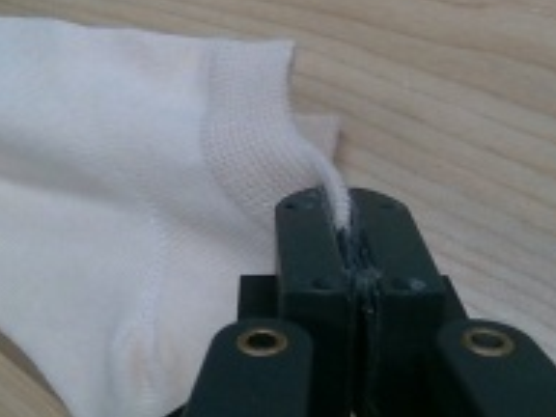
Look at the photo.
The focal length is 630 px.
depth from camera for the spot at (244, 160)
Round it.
roughly 12 cm
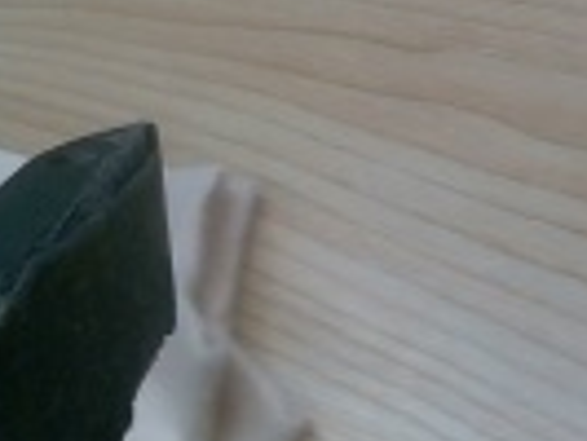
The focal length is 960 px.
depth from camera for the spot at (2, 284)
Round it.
roughly 7 cm
